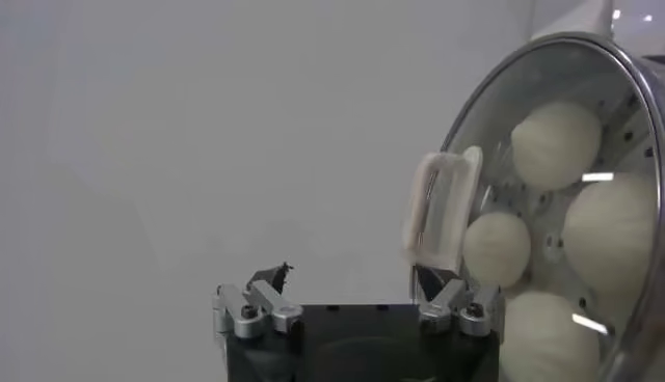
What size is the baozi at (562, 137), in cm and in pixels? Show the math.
Physical span ≈ 8.4 cm
Edges: (522, 178), (589, 111)
Span in pixels = √((589 - 522)² + (178 - 111)²) = 95 px
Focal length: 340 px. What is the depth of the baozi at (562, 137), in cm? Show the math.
Depth = focal length × physical span / span in pixels = 340 × 8.4 / 95 = 30.1 cm
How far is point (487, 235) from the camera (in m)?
0.331
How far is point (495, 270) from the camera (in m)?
0.321
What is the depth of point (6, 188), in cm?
49.4
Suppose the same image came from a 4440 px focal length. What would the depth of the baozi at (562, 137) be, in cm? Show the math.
Depth = focal length × physical span / span in pixels = 4440 × 8.4 / 95 = 392.6 cm
